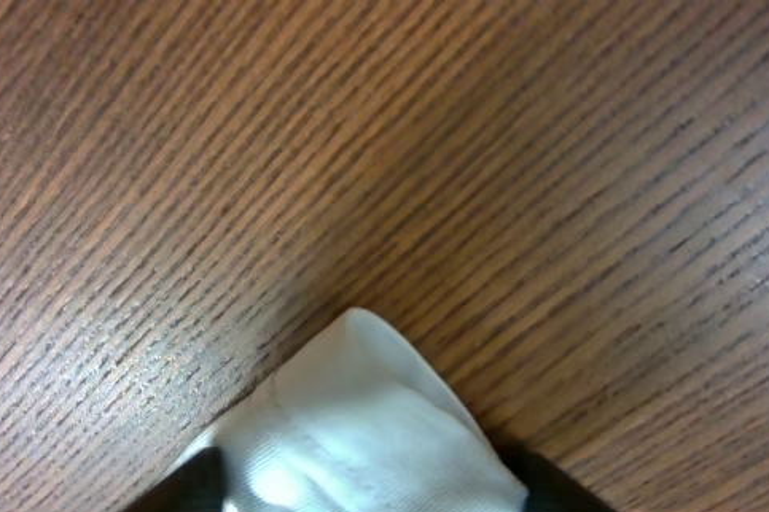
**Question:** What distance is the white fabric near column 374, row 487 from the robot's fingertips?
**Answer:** 0.5 cm.

